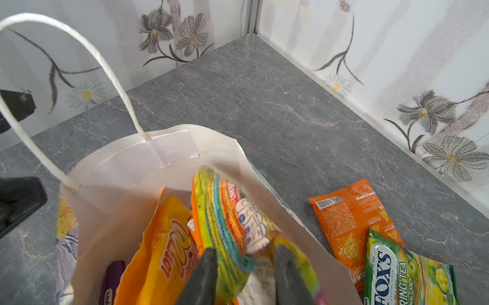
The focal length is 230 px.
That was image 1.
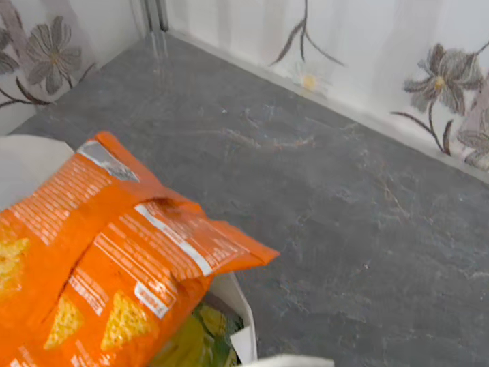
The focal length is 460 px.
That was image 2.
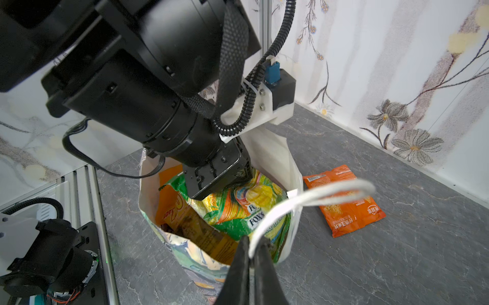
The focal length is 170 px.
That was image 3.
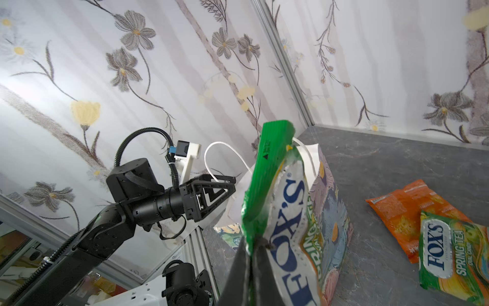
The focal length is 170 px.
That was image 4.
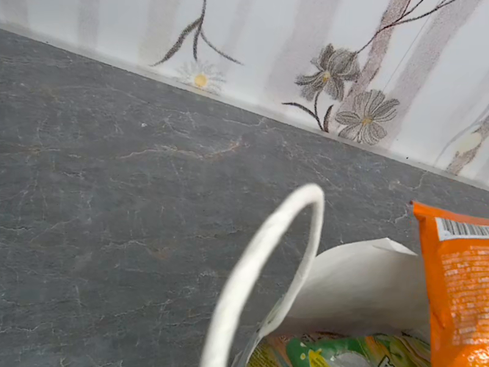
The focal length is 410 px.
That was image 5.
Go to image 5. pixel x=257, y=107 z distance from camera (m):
0.688
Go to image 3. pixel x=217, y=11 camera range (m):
0.088
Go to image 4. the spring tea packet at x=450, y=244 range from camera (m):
0.302
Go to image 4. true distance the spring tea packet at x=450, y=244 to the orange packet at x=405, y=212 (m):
0.081
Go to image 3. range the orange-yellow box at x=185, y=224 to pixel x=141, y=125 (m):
0.125
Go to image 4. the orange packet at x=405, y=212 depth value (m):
0.379
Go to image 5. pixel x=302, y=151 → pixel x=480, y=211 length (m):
0.345
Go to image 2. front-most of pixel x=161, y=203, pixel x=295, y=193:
pixel x=161, y=203
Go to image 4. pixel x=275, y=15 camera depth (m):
0.690
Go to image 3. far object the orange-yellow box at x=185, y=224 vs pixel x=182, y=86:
orange-yellow box at x=185, y=224
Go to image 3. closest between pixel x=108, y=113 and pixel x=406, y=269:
pixel x=108, y=113
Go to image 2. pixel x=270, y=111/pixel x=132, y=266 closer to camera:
pixel x=132, y=266
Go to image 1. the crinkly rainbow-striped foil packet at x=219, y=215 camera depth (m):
0.121
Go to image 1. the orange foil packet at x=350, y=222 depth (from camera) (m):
0.415
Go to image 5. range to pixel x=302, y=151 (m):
0.634
